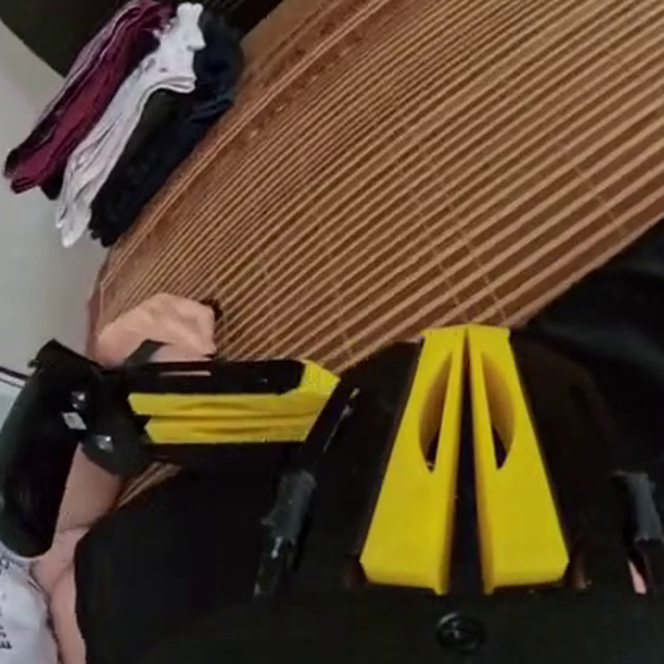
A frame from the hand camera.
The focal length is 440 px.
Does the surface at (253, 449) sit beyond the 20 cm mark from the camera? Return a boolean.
true

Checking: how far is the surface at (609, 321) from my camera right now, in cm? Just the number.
23.6

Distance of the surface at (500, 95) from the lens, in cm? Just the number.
37.1

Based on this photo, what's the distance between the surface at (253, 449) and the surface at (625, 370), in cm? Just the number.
32.0

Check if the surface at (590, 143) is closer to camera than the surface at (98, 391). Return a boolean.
true

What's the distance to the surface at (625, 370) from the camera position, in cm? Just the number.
22.2

